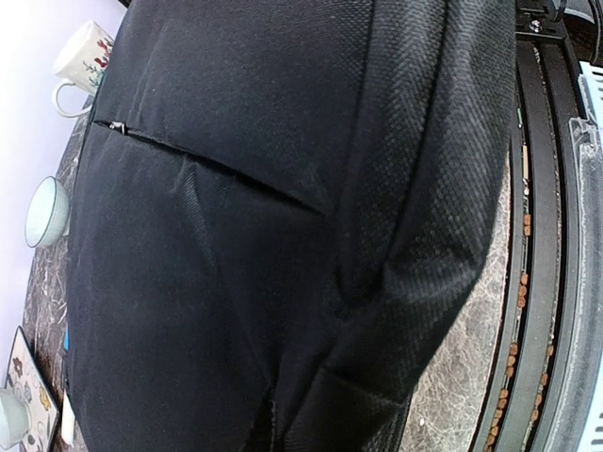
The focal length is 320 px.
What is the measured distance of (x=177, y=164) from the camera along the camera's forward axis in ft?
0.460

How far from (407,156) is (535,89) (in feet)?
0.842

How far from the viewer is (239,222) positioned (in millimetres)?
122

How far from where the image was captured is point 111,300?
0.157 metres

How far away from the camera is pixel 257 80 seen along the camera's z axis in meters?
0.108

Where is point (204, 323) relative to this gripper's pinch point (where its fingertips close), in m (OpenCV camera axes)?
(-0.039, -0.014, 0.036)

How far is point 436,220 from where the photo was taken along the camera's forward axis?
6.5 centimetres

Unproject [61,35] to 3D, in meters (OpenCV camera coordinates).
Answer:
(-0.492, -0.408, 0.478)

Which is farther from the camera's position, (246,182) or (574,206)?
(574,206)

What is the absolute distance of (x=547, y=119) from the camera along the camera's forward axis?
8.00 inches

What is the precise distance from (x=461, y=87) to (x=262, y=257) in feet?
0.276

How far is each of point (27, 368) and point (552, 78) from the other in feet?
2.696

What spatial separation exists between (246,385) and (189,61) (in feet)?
0.467

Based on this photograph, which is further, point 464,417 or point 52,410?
point 52,410

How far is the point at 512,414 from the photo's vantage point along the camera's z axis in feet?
0.547

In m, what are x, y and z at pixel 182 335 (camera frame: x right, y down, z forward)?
(-0.049, 0.048, 0.132)

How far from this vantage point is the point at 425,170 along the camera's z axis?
0.067 meters

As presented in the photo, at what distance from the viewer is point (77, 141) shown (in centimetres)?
50.1

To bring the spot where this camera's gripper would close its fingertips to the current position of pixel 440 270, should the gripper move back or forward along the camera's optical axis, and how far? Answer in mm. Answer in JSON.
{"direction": "back", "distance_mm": 26}

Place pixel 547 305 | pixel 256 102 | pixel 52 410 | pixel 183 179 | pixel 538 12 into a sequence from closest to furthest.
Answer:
1. pixel 256 102
2. pixel 183 179
3. pixel 547 305
4. pixel 538 12
5. pixel 52 410

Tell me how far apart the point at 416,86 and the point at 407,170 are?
0.020 meters

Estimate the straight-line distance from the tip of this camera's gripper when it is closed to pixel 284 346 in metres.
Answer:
0.019

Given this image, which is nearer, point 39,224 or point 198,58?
point 198,58

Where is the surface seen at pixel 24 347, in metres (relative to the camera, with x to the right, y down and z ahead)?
(-0.476, 0.211, 0.405)

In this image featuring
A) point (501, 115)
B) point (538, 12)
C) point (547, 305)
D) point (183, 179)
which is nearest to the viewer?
point (501, 115)

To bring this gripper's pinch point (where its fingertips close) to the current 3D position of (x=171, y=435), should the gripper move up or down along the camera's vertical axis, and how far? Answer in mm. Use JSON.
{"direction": "down", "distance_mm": 50}

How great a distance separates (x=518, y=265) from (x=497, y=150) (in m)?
0.183
